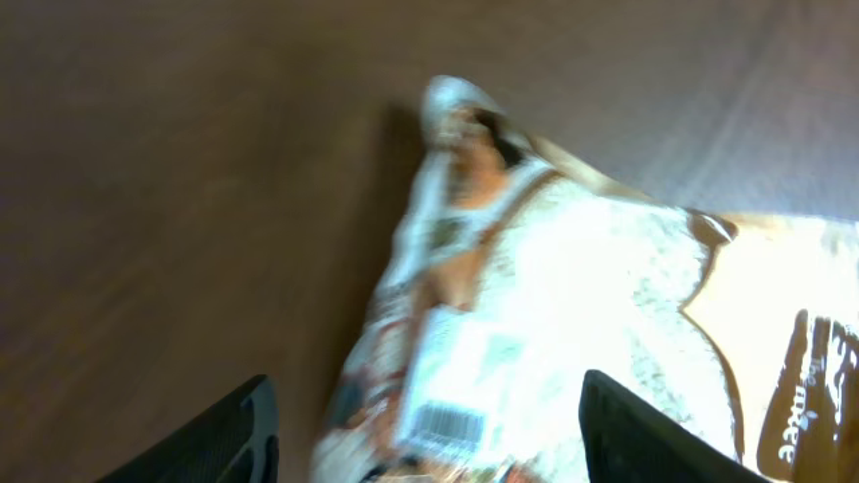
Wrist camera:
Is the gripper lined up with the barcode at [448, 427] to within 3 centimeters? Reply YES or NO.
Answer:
NO
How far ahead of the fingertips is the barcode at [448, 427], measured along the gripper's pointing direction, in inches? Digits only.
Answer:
1.3
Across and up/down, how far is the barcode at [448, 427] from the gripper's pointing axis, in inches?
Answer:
right: 0.3 and down: 1.9
